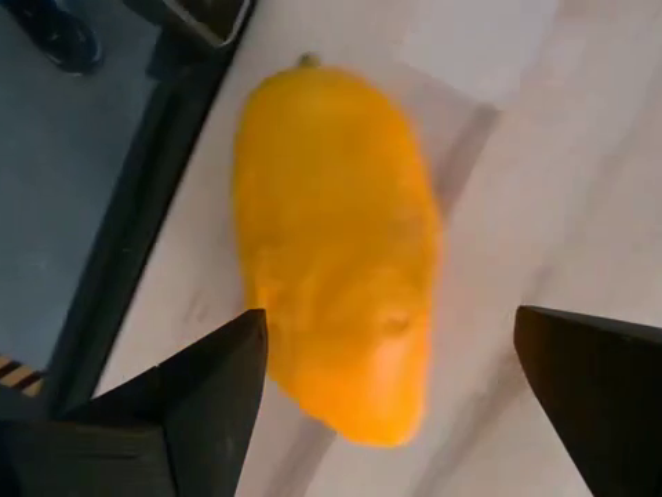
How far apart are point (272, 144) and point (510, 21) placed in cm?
9.8

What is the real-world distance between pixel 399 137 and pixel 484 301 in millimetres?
77

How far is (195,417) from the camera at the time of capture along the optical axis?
0.067 m

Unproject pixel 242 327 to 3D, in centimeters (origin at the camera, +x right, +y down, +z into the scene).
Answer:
(-1.8, 1.6, 9.3)

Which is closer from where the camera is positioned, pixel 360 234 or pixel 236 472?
pixel 236 472

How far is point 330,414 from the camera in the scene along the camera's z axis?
5.12 inches

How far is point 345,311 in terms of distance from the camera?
4.58 inches

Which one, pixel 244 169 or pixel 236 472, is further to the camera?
pixel 244 169

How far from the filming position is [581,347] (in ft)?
0.260

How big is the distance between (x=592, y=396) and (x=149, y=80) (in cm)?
16.8

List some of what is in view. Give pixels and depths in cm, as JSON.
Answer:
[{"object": "orange mango", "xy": [342, 249], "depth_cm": 11.5}]

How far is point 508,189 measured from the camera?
15.9 centimetres

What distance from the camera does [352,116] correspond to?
0.118 metres

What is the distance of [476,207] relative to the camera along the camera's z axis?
0.160 meters

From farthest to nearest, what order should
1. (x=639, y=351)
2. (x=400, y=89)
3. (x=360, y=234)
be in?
(x=400, y=89), (x=360, y=234), (x=639, y=351)

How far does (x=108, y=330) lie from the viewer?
0.180m

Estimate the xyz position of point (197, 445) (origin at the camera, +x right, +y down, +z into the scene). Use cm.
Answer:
(-2.0, 3.0, 6.8)

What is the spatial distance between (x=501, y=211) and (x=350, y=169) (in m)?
0.072
